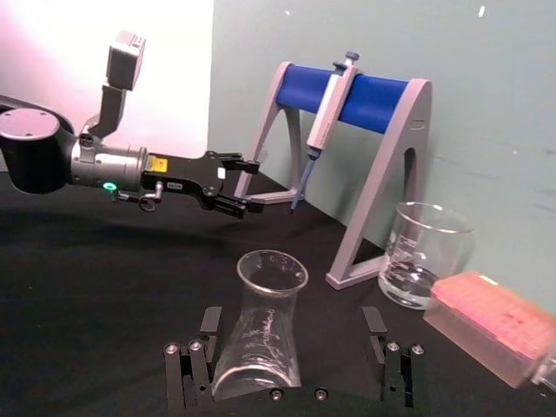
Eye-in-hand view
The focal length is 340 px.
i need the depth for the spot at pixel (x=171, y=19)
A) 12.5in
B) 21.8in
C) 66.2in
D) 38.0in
D
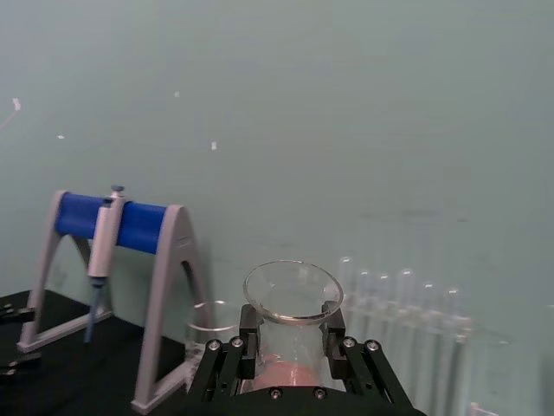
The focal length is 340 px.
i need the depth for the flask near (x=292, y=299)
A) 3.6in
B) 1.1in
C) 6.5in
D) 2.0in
C
